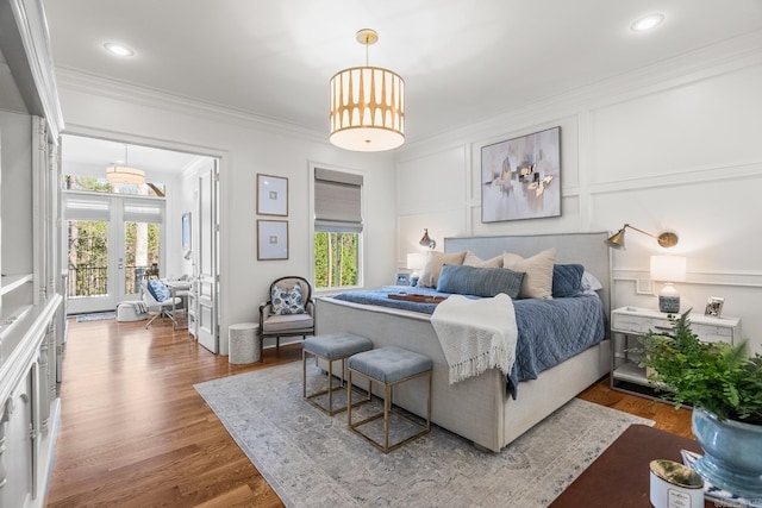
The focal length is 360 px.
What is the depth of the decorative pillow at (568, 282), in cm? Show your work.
Edges: (568, 263), (568, 297)
Real size ≈ 31.3 cm
Apparent size = 297 − 263 = 34 px
Distance = focal length × real size ÷ apparent size = 360 × 31.3 ÷ 34 = 331.4 cm
